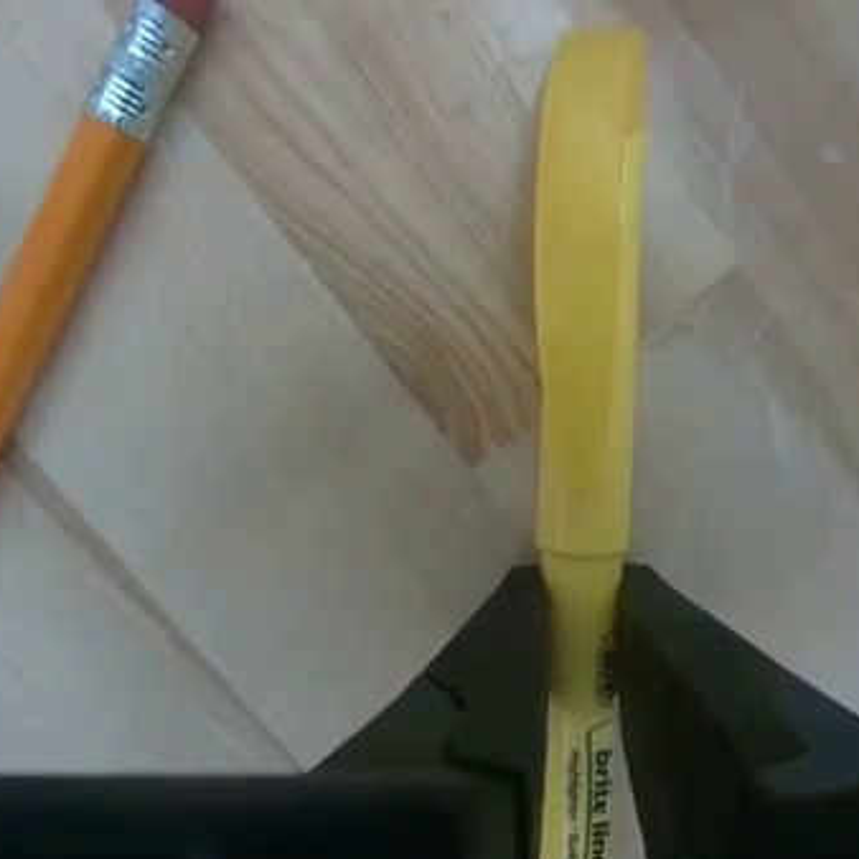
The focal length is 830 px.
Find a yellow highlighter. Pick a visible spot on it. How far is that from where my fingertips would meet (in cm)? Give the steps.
Where the fingertips would meet: pixel (572, 604), depth ≈ 10.9 cm
Yellow highlighter: pixel (588, 174), depth ≈ 8.7 cm
Ahead = object depth − fingertip depth = 8.7 − 10.9 = -2.2 cm
Right of the fingertips ≈ 0.0 cm
Down from the fingertips ≈ -4.9 cm
Straight-line distance = √(ahead² + right² + down²) = √((-2.2)² + 0.0² + (-4.9)²) = 5.4 cm
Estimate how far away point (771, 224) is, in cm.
9.7
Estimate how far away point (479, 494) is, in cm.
10.2
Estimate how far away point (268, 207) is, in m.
0.095
